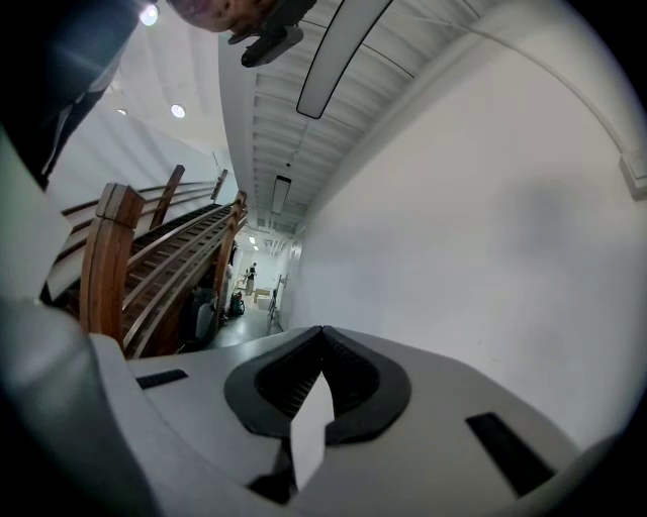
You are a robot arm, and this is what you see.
The spot at (282, 190) has a depth from the camera of 191.2 cm.
Along the camera's viewing axis, the spot at (381, 309) is 67.3 cm out.
The estimated distance from the spot at (456, 185) to the spot at (381, 309) is 60.0 cm.
